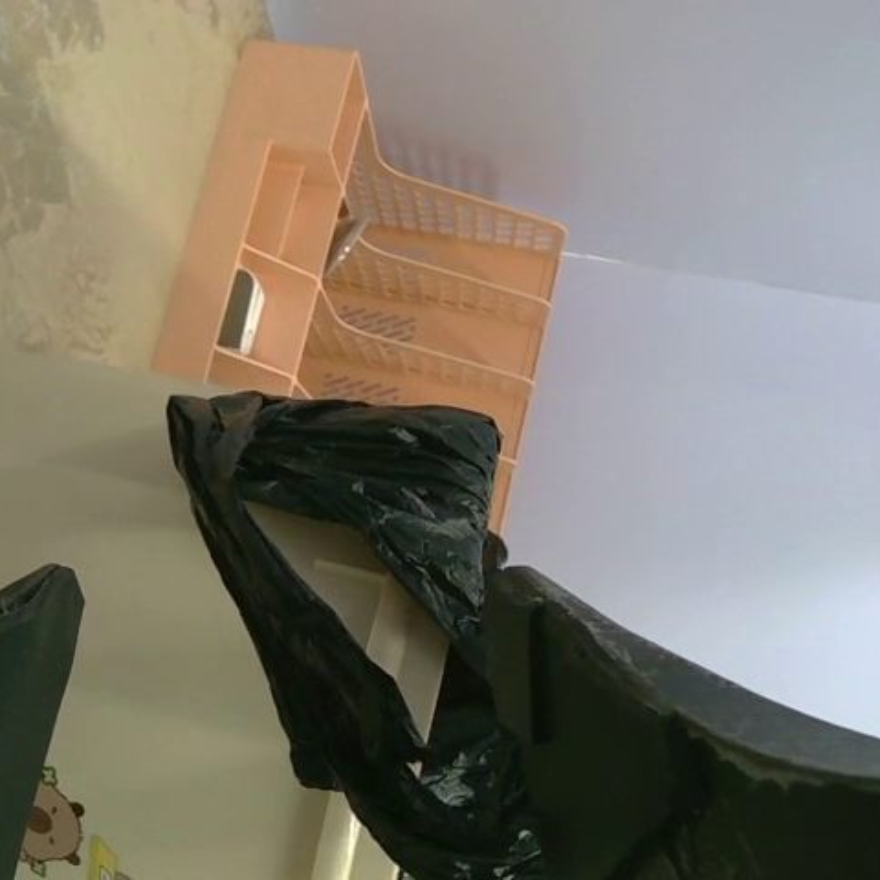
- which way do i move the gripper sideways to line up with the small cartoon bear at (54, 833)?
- left
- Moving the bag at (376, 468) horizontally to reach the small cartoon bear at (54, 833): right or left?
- left
